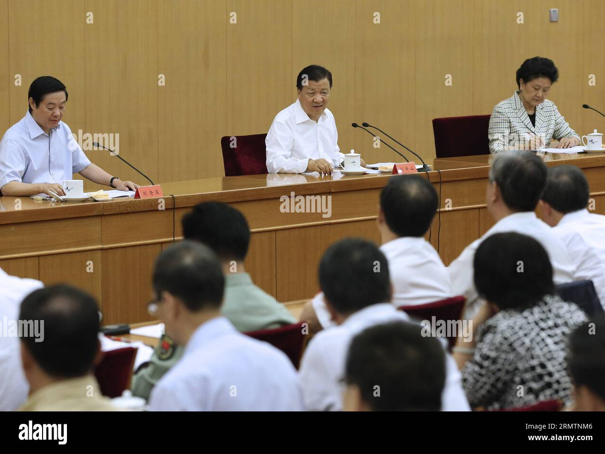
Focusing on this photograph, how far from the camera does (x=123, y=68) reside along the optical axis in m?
13.0

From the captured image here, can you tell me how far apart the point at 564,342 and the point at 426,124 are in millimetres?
11829

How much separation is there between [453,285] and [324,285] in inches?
66.8

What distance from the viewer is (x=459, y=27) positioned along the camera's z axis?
1606 cm

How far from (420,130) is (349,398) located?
1306cm

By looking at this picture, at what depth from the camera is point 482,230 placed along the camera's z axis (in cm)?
1007

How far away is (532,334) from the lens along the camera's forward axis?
4.23 m

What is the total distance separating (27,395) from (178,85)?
921 cm

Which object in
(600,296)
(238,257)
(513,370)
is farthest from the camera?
(600,296)

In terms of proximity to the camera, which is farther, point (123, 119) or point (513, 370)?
point (123, 119)

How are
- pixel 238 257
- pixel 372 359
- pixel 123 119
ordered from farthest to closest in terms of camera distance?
1. pixel 123 119
2. pixel 238 257
3. pixel 372 359

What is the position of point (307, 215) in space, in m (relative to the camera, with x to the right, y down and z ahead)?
(0.03, -0.06, 9.02)

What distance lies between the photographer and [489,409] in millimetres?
4304

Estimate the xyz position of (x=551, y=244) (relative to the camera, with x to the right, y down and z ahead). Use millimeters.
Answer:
(798, 57, 5835)

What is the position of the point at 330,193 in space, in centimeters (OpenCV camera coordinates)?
(14, -17, 921)

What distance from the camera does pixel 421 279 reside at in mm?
5578

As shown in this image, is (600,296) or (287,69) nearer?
(600,296)

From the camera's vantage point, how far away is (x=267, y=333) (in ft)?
14.5

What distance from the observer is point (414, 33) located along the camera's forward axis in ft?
51.4

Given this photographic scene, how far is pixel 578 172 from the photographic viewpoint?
6639mm

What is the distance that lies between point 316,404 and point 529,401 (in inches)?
27.3

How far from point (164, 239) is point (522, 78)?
14.3ft
